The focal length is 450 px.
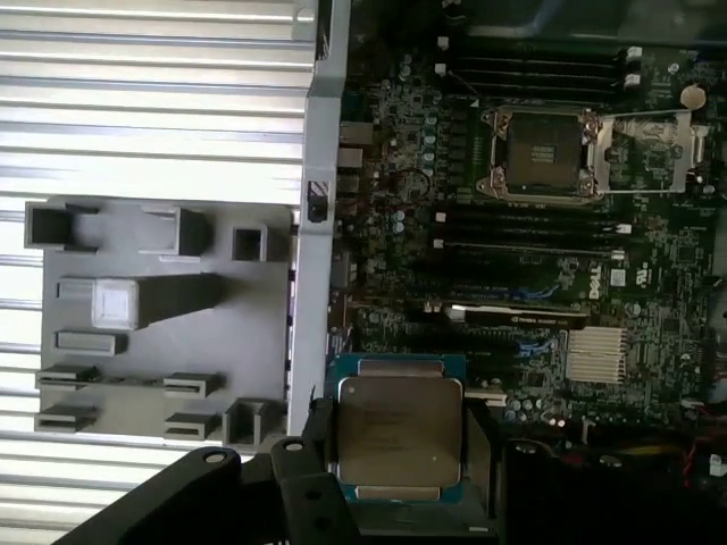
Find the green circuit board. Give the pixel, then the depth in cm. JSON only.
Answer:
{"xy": [454, 284], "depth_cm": 36.5}

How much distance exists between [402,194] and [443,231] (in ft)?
0.145

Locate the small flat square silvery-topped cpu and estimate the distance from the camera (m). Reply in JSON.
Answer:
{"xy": [398, 436], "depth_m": 0.155}

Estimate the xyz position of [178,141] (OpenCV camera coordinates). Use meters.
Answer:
(-0.162, -0.120, 0.391)

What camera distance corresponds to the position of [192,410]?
390 millimetres

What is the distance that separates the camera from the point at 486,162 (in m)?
0.360

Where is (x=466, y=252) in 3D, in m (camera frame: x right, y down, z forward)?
(0.082, -0.020, 0.363)

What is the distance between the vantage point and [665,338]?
1.192 ft

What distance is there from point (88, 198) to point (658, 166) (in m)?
0.482

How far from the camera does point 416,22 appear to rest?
339mm

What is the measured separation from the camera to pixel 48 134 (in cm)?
39.5

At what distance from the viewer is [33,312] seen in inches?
15.77

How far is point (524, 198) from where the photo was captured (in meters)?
0.360

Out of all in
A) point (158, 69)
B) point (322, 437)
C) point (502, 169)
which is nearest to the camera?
point (322, 437)

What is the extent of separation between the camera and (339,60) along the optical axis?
22.9 cm

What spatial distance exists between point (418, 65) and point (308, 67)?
95 millimetres

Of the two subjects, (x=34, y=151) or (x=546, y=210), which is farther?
(x=34, y=151)

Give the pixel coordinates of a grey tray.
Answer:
(149, 329)

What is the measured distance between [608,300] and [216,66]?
385 mm
